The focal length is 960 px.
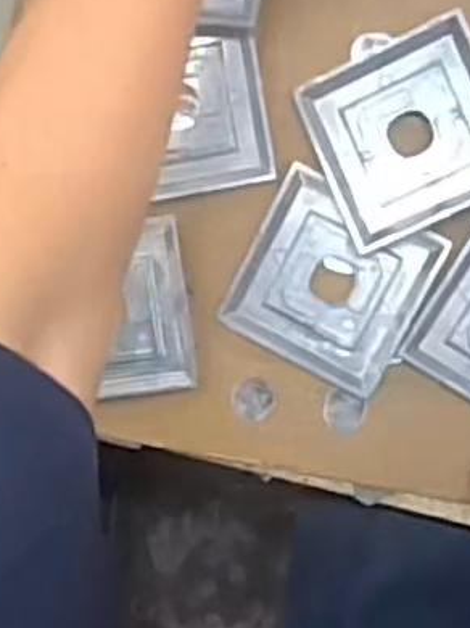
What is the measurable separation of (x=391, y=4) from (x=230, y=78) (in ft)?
0.285

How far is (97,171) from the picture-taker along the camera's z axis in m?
0.335

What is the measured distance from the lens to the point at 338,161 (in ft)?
1.601

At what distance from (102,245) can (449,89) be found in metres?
0.221

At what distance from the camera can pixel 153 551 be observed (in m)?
1.256

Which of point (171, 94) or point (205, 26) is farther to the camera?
point (205, 26)

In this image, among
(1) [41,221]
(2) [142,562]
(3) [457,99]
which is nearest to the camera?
(1) [41,221]

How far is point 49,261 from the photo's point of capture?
322 millimetres

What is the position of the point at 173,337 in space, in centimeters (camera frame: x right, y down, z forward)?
(-3.3, 1.3, 51.3)

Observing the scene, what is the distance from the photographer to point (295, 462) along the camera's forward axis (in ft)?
1.667

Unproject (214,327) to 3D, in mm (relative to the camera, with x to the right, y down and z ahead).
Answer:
(-10, 8, 510)

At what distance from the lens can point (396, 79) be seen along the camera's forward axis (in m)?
0.484

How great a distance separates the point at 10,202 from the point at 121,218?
0.045 metres

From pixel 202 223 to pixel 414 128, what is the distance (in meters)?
0.117

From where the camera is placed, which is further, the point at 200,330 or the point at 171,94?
the point at 200,330

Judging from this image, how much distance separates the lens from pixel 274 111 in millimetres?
496

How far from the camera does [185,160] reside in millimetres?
506

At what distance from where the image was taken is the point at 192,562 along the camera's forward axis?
4.080ft

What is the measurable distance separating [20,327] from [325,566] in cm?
28.4

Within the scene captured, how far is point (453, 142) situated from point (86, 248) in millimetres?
221

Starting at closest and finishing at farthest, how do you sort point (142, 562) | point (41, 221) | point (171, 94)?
point (41, 221) < point (171, 94) < point (142, 562)

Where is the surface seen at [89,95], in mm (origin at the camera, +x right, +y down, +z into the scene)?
(-49, -73, 334)
